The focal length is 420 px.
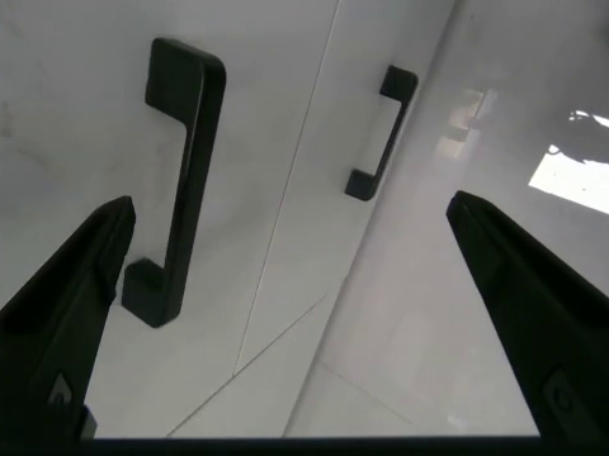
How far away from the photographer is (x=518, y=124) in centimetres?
45.0

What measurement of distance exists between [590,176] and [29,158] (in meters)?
0.48

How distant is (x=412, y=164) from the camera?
1.645 ft

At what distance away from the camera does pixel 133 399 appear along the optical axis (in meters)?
0.21

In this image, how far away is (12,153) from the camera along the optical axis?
0.09 m

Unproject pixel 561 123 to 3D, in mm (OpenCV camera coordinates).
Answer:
(250, -102, 433)

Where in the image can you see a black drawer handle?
(193, 180)

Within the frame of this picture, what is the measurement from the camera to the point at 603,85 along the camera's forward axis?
413 millimetres

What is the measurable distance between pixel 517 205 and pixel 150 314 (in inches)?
16.72

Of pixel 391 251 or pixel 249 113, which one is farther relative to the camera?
pixel 391 251

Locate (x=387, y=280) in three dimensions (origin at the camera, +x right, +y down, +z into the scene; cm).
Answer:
(10.7, 7.0, 55.6)

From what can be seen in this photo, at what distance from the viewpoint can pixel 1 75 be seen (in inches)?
3.31

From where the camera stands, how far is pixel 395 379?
0.59 metres

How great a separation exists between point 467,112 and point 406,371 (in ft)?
1.13

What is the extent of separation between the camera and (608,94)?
0.41 metres

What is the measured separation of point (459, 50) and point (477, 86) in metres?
0.04

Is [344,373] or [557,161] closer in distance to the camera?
[557,161]

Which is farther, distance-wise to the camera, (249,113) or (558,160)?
(558,160)
